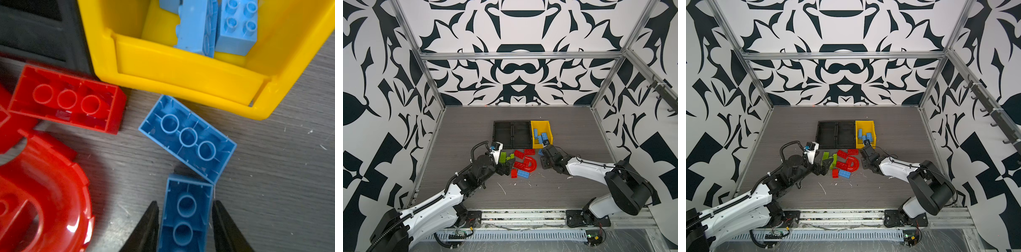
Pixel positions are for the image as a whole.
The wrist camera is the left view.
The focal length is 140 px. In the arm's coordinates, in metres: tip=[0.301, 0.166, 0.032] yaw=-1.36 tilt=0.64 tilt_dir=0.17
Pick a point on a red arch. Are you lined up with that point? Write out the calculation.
Red arch: at (44, 196)
Going straight down, the gripper lands at: (184, 197)
Gap right in the picture ≈ -0.094 m
Gap up in the picture ≈ 0.007 m
Picture right, in the arm's axes = (cos(yaw), sin(yaw)) = (cos(-1.36), sin(-1.36)) = (0.209, -0.978)
Picture up, in the arm's axes = (-sin(yaw), cos(yaw)) = (0.978, 0.209)
Move = gap right × picture right + gap up × picture up = -0.094 × (0.209, -0.978) + 0.007 × (0.978, 0.209) = (-0.013, 0.093) m
New position = tip + move = (0.301, 0.166) + (-0.013, 0.093) = (0.288, 0.259) m
Length of the move = √((-0.013)² + 0.093²) = 0.094 m
Lined up (within 0.02 m)? 0.094 ≥ 0.02, so no
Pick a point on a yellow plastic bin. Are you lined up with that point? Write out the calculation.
Yellow plastic bin: at (190, 74)
Going straight down, the gripper lands at: (184, 197)
Gap right in the picture ≈ 0.002 m
Gap up in the picture ≈ 0.078 m
Picture right, in the arm's axes = (cos(yaw), sin(yaw)) = (cos(-1.36), sin(-1.36)) = (0.209, -0.978)
Picture up, in the arm's axes = (-sin(yaw), cos(yaw)) = (0.978, 0.209)
Move = gap right × picture right + gap up × picture up = 0.002 × (0.209, -0.978) + 0.078 × (0.978, 0.209) = (0.077, 0.014) m
New position = tip + move = (0.301, 0.166) + (0.077, 0.014) = (0.378, 0.180) m
Length of the move = √(0.077² + 0.014²) = 0.078 m
Lined up (within 0.02 m)? 0.078 ≥ 0.02, so no
